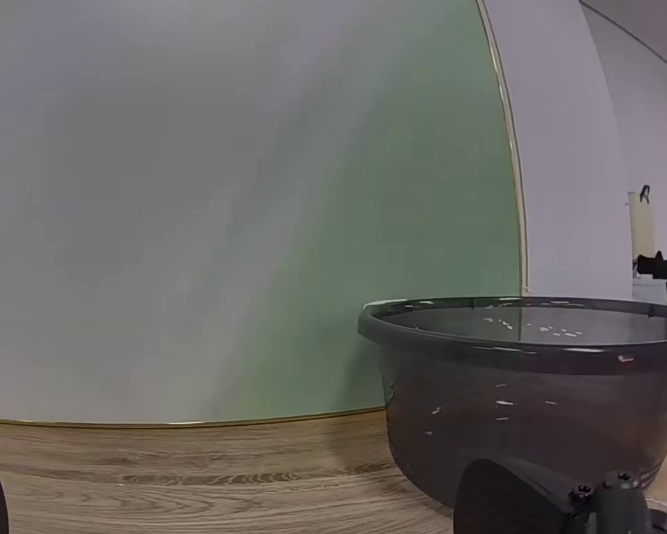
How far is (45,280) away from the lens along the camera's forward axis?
0.38 m

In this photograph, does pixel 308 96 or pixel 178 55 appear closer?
pixel 178 55

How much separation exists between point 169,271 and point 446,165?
17.04 inches

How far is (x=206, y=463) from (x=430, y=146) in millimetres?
520

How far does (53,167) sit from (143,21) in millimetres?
240

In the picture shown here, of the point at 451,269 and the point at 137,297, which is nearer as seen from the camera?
the point at 137,297

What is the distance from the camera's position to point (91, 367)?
39.8cm

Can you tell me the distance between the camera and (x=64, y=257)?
15.34 inches

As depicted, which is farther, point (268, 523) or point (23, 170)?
point (23, 170)

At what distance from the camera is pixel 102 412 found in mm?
399

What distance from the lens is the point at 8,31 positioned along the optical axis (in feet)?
1.15

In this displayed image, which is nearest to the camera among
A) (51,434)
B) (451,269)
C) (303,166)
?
(51,434)

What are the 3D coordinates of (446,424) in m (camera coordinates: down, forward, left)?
(0.114, 0.276, -0.088)

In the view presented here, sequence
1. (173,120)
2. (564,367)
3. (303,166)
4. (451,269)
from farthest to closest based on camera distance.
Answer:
(451,269) → (303,166) → (173,120) → (564,367)

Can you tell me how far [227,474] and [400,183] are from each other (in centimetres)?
43.1

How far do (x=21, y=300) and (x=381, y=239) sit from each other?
47.2 cm

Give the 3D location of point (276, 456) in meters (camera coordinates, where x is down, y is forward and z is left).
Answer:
(0.200, 0.385, 0.052)

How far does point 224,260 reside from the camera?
46.4cm

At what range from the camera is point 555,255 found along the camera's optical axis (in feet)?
2.44

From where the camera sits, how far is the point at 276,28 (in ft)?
1.65

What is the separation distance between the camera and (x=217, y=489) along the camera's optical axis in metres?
0.31

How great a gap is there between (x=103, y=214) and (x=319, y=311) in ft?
0.97

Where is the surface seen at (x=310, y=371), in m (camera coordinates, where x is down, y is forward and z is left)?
(0.133, 0.501, 0.026)
